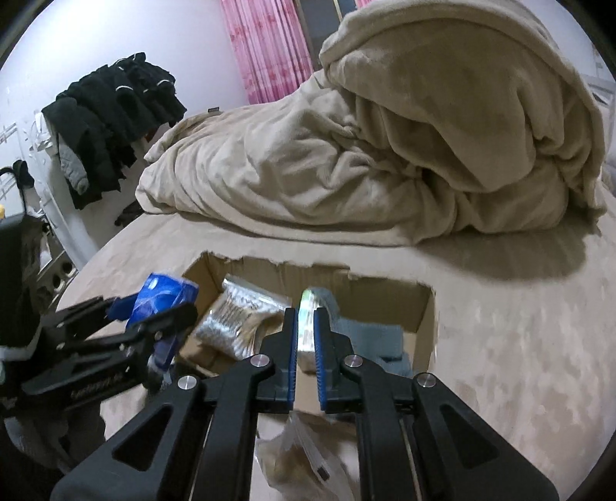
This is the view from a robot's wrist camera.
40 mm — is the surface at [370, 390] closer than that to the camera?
No.
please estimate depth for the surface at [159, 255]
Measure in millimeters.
Approximately 442 mm.
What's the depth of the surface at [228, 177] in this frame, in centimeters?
Approximately 39.8 cm.
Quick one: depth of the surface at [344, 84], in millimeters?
Approximately 270 mm.
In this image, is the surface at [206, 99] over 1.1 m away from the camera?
Yes.
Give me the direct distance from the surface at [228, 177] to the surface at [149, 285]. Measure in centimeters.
Approximately 28.6 cm.
